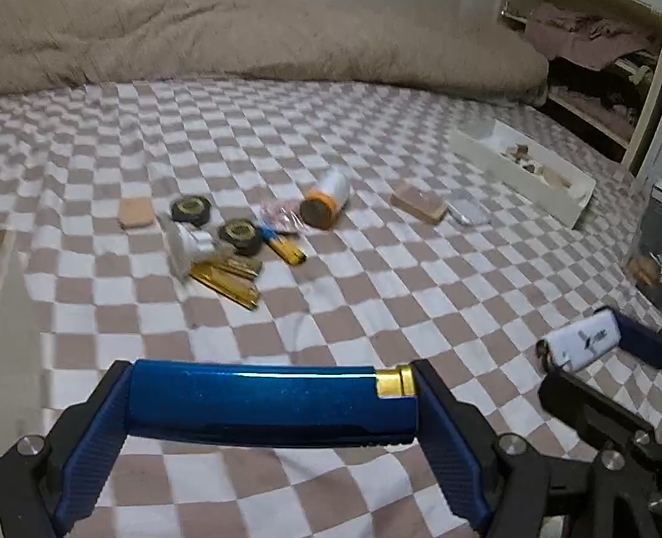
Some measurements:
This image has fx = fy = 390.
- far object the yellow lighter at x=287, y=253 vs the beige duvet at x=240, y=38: the beige duvet
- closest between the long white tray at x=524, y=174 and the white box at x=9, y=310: the white box
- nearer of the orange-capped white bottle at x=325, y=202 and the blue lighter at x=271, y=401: the blue lighter
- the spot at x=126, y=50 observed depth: 710 mm
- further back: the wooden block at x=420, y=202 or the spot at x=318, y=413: the wooden block at x=420, y=202
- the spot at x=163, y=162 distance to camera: 511 mm
